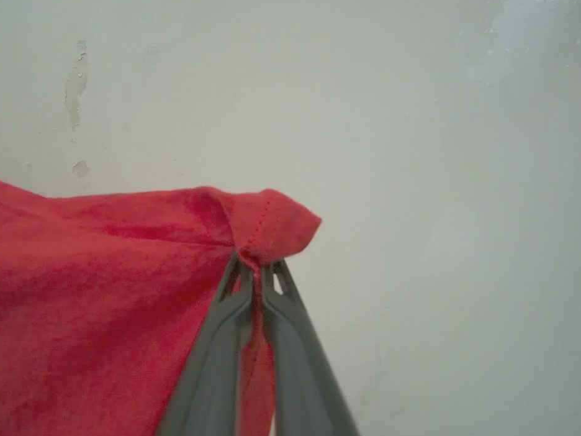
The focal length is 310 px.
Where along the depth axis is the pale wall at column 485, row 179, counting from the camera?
30 cm.
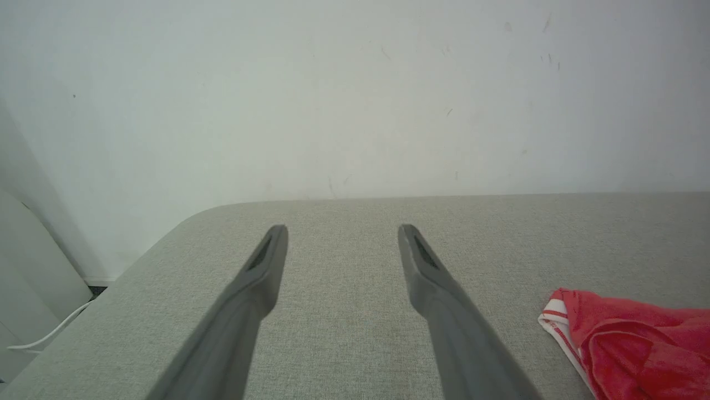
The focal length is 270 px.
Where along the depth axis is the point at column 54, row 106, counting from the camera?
50 cm.
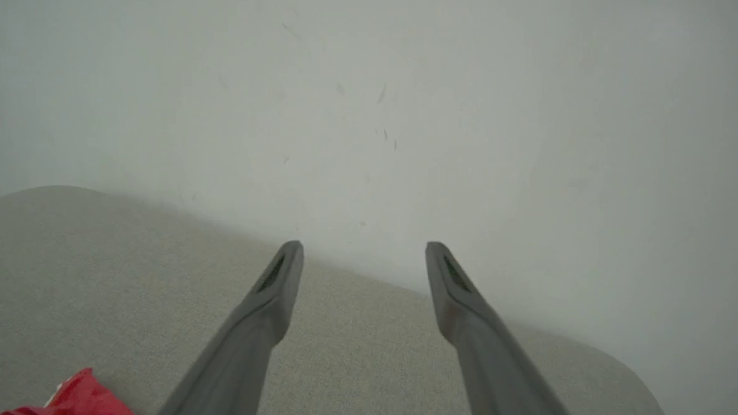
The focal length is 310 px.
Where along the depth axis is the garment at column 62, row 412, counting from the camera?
22 cm.
